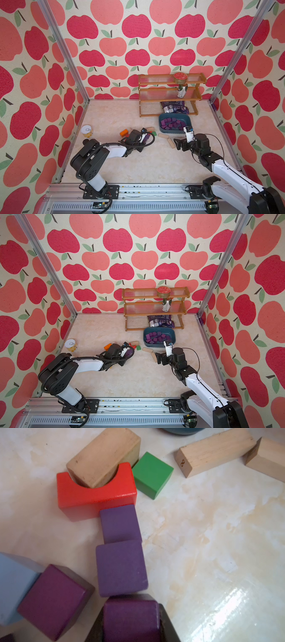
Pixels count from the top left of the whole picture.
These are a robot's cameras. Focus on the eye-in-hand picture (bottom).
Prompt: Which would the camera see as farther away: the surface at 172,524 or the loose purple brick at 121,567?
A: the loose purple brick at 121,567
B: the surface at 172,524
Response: B

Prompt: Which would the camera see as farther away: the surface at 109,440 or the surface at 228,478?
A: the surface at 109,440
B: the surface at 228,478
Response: B

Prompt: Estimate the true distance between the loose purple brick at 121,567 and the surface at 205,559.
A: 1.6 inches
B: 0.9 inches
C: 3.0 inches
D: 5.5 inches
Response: C

